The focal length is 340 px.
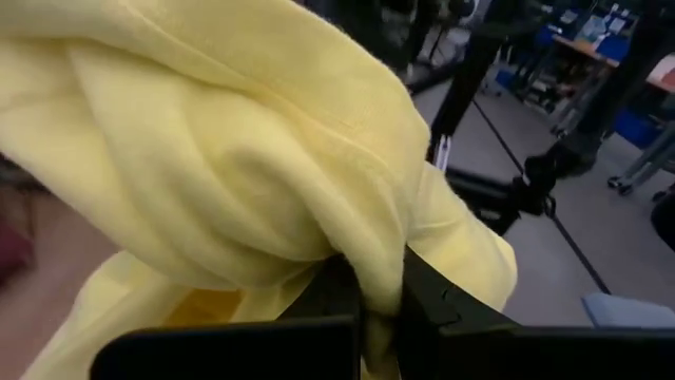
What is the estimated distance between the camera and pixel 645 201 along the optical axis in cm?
358.7

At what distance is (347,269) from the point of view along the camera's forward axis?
0.08m

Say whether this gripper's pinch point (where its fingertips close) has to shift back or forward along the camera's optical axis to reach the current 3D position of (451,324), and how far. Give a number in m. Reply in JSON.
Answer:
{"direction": "back", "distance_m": 0.051}

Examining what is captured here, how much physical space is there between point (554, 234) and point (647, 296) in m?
0.63

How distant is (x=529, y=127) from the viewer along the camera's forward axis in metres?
4.43

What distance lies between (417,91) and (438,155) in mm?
122

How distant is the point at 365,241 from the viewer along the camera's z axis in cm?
7.8

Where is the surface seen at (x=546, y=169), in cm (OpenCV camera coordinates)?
(40.0, -4.6, 65.8)

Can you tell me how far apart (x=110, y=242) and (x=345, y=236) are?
1.267 feet

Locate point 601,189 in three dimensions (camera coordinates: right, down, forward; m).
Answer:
(2.695, -0.041, 3.485)

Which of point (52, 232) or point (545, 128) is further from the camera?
point (545, 128)

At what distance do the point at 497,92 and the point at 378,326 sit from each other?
6023 millimetres

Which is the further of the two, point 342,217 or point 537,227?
point 537,227

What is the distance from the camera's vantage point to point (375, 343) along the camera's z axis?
81 millimetres

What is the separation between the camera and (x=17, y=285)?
0.30m

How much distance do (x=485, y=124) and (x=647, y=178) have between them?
1682 mm

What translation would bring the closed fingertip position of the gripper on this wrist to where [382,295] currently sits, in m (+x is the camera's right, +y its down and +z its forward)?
(0.000, 0.004, -0.030)

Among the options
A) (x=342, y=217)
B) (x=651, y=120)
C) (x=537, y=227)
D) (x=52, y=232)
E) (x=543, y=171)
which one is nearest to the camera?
(x=342, y=217)

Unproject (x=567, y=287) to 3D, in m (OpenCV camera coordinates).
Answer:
(1.359, 0.563, 2.020)

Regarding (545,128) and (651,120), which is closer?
(651,120)

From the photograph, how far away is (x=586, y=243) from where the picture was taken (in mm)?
2503

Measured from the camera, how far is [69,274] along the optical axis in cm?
32.6

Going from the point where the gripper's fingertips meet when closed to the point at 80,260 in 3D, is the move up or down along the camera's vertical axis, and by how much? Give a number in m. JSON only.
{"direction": "down", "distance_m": 0.048}

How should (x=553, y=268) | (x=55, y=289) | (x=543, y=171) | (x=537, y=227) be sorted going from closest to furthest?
(x=55, y=289)
(x=543, y=171)
(x=553, y=268)
(x=537, y=227)

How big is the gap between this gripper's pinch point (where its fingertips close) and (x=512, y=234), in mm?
2483

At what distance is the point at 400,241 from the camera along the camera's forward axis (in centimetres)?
8.3

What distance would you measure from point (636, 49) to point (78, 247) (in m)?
0.81
